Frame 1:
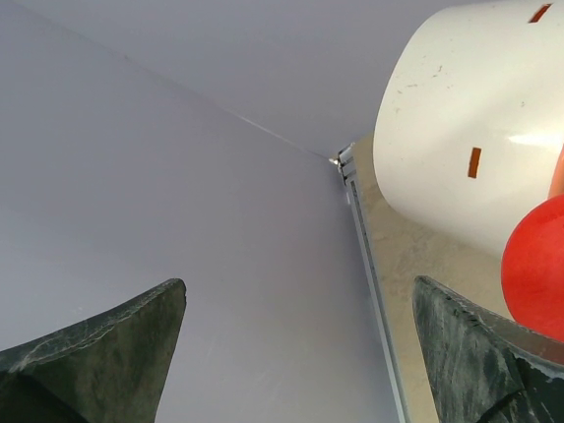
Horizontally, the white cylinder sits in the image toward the right.
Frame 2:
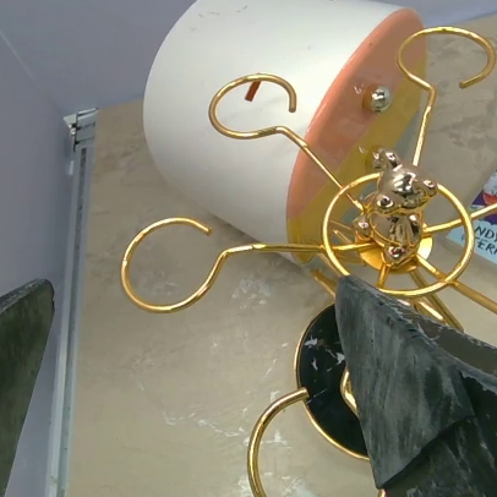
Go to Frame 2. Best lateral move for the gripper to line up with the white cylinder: right.
